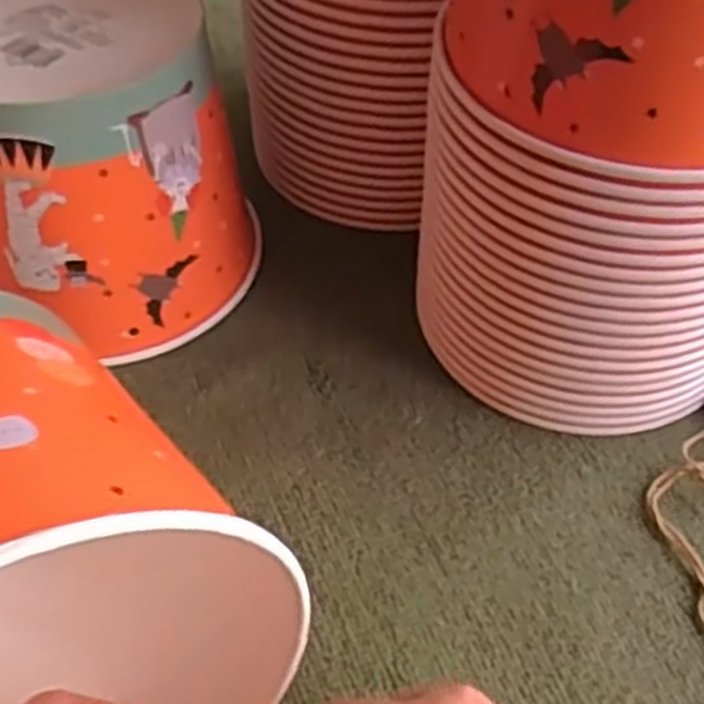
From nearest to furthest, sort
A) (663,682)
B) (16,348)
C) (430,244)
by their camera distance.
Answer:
(16,348)
(663,682)
(430,244)

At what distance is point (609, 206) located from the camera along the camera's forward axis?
1.147 ft

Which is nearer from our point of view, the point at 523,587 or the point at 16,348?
the point at 16,348

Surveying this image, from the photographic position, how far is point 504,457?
1.380 feet

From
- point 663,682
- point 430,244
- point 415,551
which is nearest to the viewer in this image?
point 663,682

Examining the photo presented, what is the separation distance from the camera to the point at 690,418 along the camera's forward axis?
43.6cm

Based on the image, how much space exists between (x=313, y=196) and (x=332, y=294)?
0.067m

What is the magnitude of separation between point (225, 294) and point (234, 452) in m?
0.092

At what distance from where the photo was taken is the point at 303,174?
0.518 meters

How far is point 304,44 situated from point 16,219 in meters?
0.163

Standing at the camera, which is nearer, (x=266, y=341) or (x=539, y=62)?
(x=539, y=62)

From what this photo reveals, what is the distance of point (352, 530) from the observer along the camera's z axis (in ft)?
1.304

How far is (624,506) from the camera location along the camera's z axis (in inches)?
15.85

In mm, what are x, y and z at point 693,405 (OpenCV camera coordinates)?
(161, 25, 434)

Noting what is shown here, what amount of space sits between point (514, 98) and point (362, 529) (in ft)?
0.614

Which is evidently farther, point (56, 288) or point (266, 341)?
point (266, 341)

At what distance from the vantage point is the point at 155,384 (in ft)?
1.461

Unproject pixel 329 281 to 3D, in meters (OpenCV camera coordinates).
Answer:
(-0.011, -0.038, 0.492)

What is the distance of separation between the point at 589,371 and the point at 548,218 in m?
0.074

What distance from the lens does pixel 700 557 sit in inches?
15.04

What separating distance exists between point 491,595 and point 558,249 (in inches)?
5.67

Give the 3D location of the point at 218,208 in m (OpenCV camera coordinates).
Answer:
(-0.063, -0.069, 0.447)

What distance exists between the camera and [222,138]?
1.423ft
